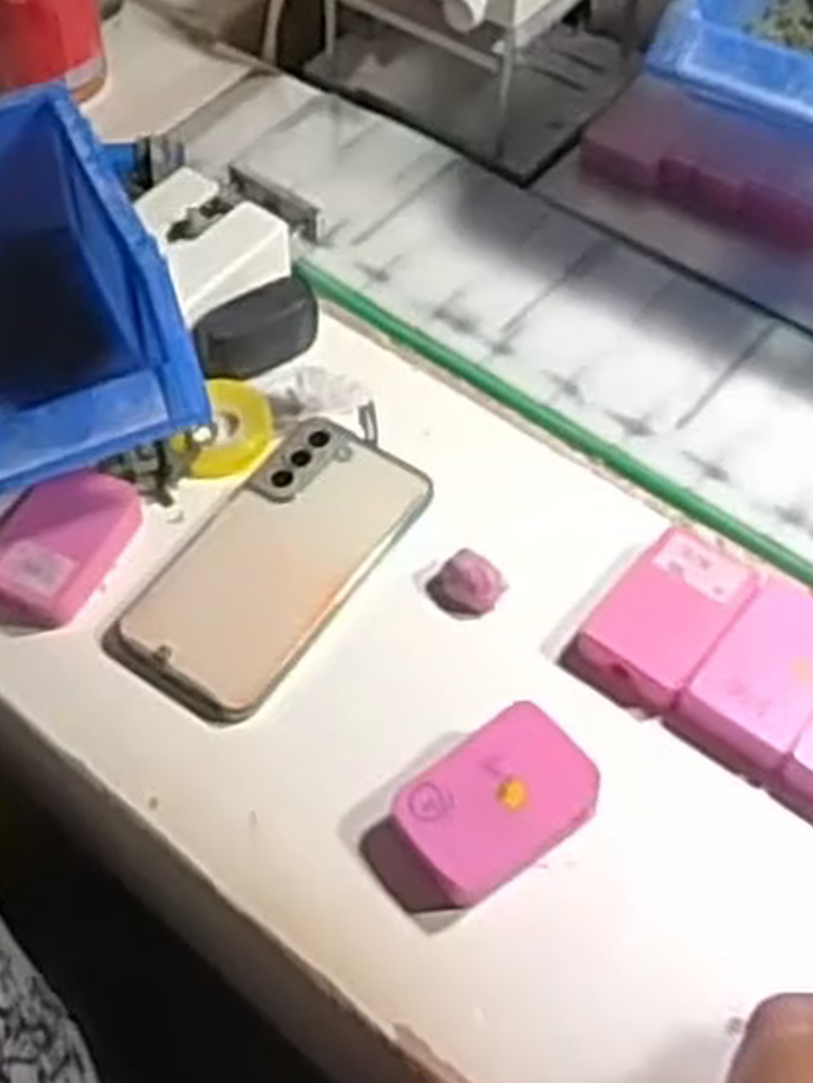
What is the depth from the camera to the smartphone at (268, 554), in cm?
60.7
